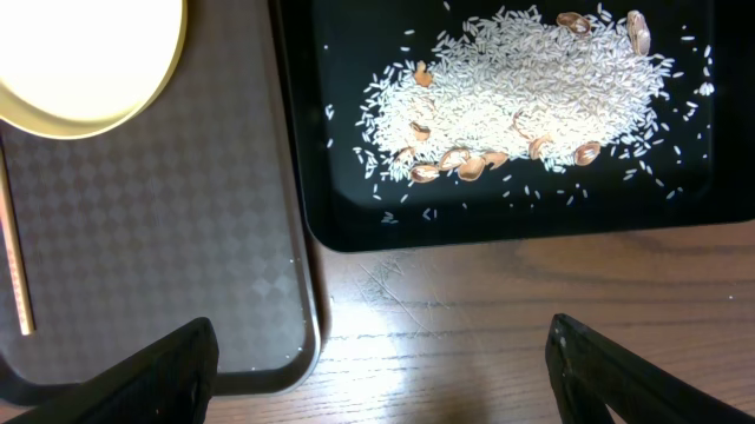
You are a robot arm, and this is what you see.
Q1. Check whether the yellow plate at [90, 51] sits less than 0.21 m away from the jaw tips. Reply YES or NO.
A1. NO

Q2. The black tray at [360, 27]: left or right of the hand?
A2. Left for the black tray at [360, 27].

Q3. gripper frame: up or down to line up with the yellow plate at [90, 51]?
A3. Move the gripper up.

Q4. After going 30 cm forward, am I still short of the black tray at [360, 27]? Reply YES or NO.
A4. NO

